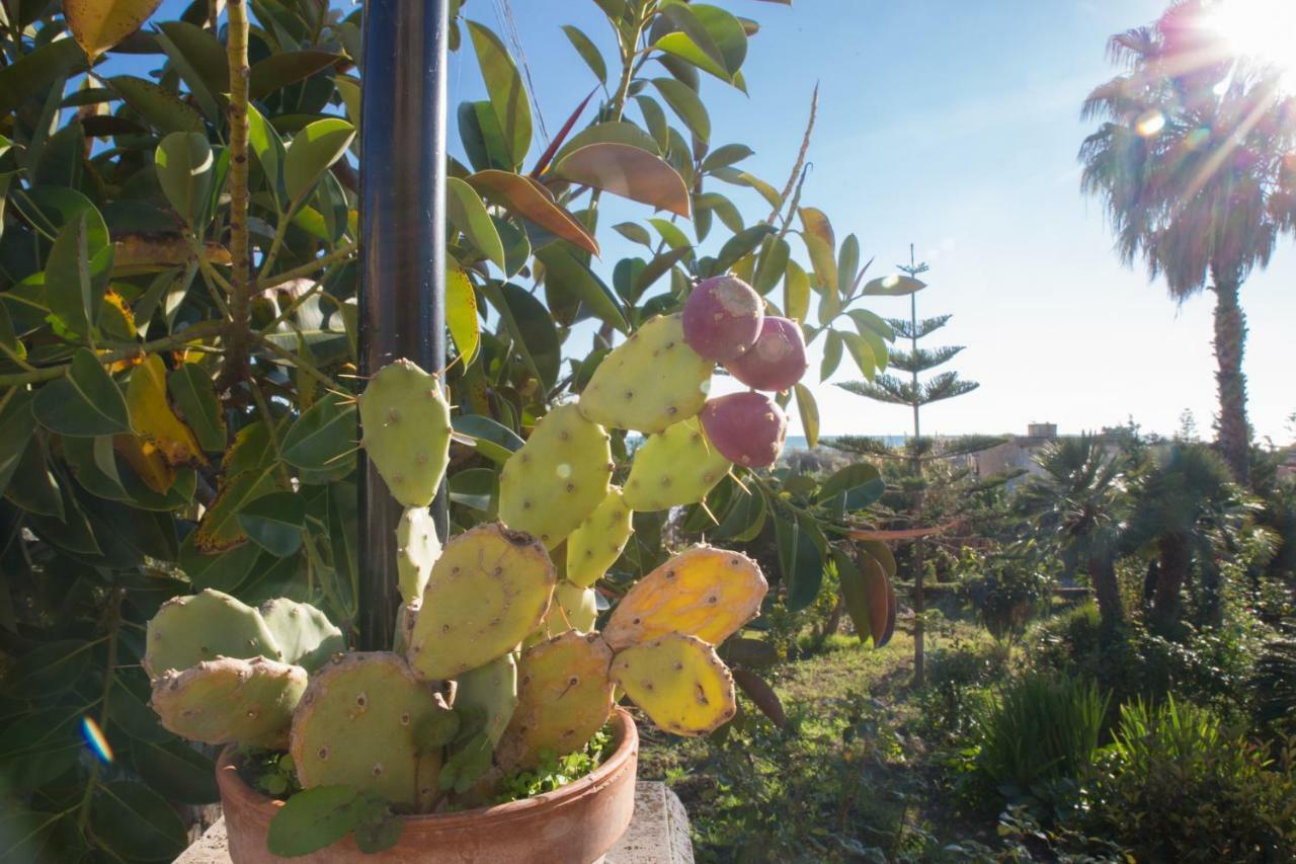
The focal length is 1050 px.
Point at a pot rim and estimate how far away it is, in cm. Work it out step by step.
Pixel: (473, 814)
Edge pixels: (225, 795), (625, 768)
Size in the image = √((625 − 225)² + (795 − 768)²) = 401 px
Actual size ≈ 32.1 cm
Depth = focal length × actual size ÷ size in the image = 1050 × 32.1 ÷ 401 = 84.1 cm
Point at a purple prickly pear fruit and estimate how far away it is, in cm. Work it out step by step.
Pixel: (722, 318)
Edge pixels: (708, 359), (736, 277)
Size in the image = √((736 − 708)² + (359 − 277)²) = 87 px
Actual size ≈ 6.5 cm
Depth = focal length × actual size ÷ size in the image = 1050 × 6.5 ÷ 87 = 78.4 cm
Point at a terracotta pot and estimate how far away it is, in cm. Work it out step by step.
Pixel: (473, 830)
Edge pixels: (228, 833), (633, 809)
Size in the image = √((633 − 228)² + (833 − 809)²) = 406 px
Actual size ≈ 31.7 cm
Depth = focal length × actual size ÷ size in the image = 1050 × 31.7 ÷ 406 = 82.0 cm
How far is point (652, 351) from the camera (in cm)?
86.3
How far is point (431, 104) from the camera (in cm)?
86.7
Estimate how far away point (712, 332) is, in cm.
79.6
